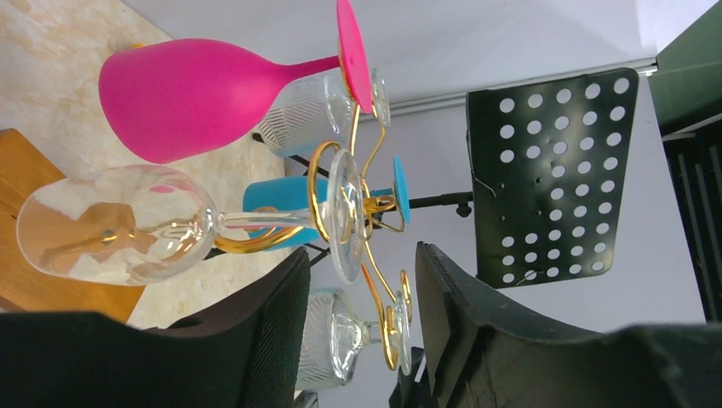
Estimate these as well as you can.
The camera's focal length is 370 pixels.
How far does the spot at [514, 98] lie from the point of view of this shot?
A) 7.6in B) 13.0in C) 22.4in D) 4.4in
-> C) 22.4in
Estimate depth: the spot at [63, 229].
A) 4.9in B) 3.2in C) 2.1in D) 7.5in
-> D) 7.5in
What's the distance from my viewpoint to the spot at [698, 160]?
A) 47.7in B) 89.1in
-> B) 89.1in
Is the separation between the spot at [356, 213] and the camera under 3.7in?
A) No B) Yes
-> A) No
Which object, the spot at [189, 80] or the spot at [259, 174], has more distance to the camera?
A) the spot at [189, 80] B) the spot at [259, 174]
-> B) the spot at [259, 174]
